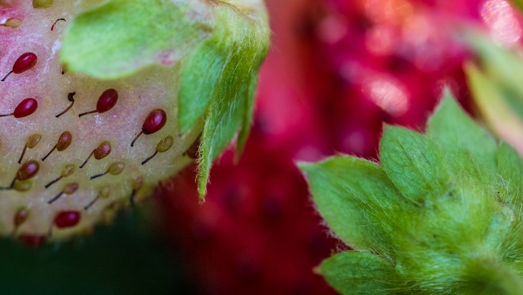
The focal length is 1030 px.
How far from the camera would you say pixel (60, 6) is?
6.7 centimetres
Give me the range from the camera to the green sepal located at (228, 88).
6.6 centimetres
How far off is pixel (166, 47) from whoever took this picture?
6.2 centimetres
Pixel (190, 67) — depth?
6.3 centimetres
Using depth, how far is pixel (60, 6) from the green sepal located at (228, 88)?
1.2 centimetres
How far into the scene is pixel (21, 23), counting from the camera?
6.8 centimetres
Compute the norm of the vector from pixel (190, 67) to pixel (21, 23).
1.3 centimetres
